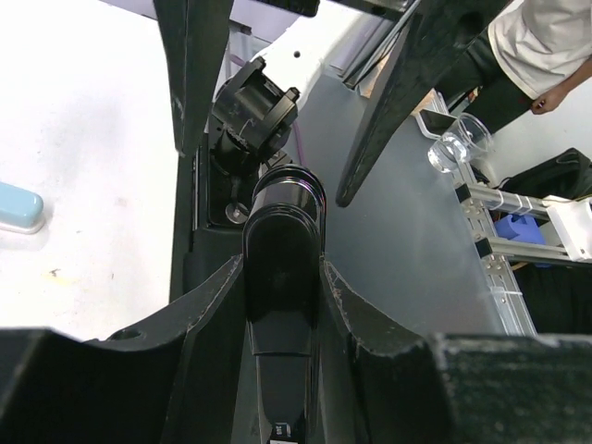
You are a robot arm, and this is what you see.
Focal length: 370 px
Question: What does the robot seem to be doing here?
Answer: It's hard to tell, but its gripper is open and empty-looking over the table area, so it may be getting into position or waiting.

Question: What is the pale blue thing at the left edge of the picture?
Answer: It is a smooth, rounded light blue object, only partly in view, lying on the white surface.

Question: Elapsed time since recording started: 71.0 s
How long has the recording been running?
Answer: 71.0 seconds

Question: What is the true 3D distance from the spot at (104, 138) to the point located at (282, 222) (inches)?
Answer: 15.4 in.

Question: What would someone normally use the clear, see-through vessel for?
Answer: It is normally used for holding a drink.

Question: Work out how far the point located at (282, 222) is from the camera's viewpoint. (Unit: inches)
Answer: 4.8 in.

Question: Need to know the nearer one: the spot at (204, 431) or the spot at (189, 250).
Answer: The spot at (204, 431).

